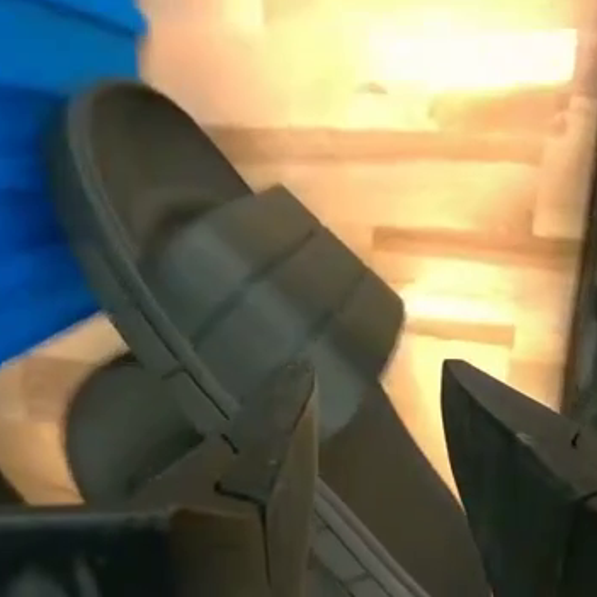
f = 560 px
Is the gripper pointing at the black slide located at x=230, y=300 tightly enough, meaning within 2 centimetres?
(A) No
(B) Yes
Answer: (A)
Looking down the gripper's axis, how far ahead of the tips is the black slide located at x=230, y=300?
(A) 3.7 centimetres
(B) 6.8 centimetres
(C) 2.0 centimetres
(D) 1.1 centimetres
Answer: (B)
